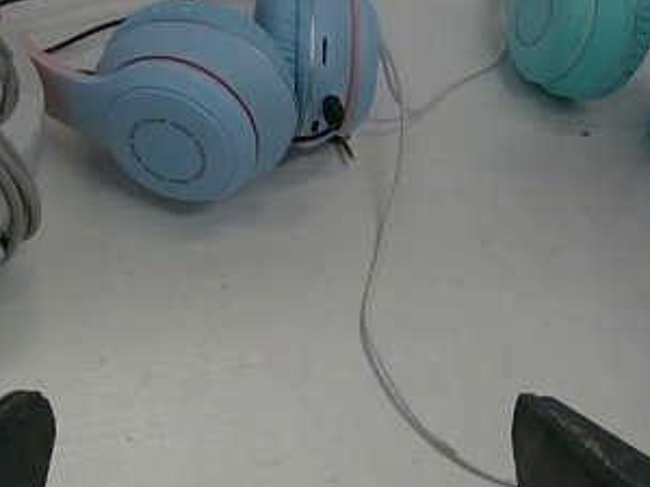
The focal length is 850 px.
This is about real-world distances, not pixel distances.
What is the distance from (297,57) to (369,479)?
179 mm

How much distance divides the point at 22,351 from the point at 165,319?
0.193 feet

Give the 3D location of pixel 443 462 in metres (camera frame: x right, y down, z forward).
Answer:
(0.050, 0.093, 0.355)

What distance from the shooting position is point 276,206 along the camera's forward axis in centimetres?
40.7

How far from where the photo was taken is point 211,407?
0.336m

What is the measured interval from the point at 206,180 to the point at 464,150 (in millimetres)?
170

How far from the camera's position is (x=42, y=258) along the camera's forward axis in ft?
1.151

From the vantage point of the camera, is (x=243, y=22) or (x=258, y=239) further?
(x=258, y=239)

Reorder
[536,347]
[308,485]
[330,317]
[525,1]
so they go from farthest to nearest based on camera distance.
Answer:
[525,1], [536,347], [330,317], [308,485]

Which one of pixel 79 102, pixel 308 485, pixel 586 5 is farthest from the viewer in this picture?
pixel 586 5

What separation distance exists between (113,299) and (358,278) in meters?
0.114

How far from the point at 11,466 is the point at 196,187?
240 millimetres

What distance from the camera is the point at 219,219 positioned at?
39.2cm

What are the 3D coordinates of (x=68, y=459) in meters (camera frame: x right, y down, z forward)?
(-0.095, 0.080, 0.306)

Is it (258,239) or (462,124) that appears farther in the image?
(462,124)

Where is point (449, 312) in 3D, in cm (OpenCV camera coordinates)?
(5.9, 3.3, 40.2)

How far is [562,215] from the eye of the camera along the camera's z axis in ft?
1.529

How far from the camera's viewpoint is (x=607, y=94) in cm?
49.9

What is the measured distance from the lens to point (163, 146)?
0.349 metres

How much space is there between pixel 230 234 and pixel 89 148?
76 mm

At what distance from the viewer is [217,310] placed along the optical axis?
36.3 centimetres

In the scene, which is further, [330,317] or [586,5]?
[586,5]

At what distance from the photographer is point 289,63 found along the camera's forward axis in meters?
0.368
